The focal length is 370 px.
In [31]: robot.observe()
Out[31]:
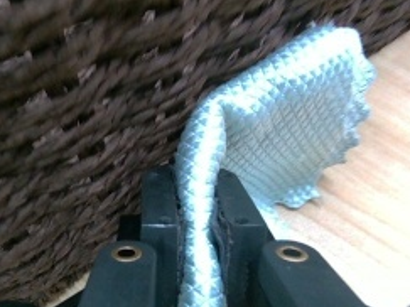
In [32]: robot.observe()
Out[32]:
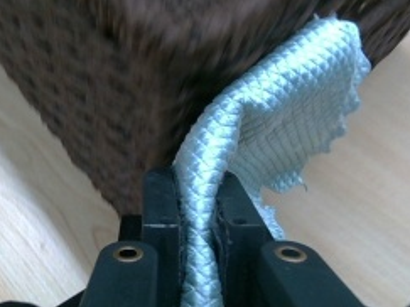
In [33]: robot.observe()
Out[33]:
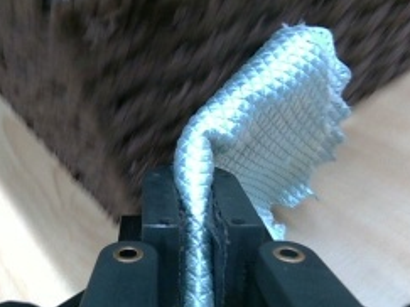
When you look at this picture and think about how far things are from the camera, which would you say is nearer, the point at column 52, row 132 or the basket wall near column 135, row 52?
basket wall near column 135, row 52
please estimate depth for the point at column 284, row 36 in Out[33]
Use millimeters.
101
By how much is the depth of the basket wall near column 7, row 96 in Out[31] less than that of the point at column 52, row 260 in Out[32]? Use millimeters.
91
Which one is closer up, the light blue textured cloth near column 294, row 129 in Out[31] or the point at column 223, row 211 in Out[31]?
point at column 223, row 211 in Out[31]
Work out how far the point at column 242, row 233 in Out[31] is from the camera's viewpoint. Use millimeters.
78
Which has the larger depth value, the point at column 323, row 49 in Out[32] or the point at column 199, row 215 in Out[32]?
point at column 323, row 49 in Out[32]
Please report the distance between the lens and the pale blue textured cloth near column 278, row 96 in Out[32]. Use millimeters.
108
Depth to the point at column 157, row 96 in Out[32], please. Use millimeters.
107
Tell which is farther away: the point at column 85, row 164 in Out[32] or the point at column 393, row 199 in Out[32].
point at column 393, row 199 in Out[32]
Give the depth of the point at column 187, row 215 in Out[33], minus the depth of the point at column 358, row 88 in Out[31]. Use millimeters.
-29
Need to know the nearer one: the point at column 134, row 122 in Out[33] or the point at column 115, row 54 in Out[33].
point at column 115, row 54 in Out[33]
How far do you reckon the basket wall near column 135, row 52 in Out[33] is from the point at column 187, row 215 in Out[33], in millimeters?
41
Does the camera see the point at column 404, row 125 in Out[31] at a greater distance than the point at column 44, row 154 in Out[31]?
Yep
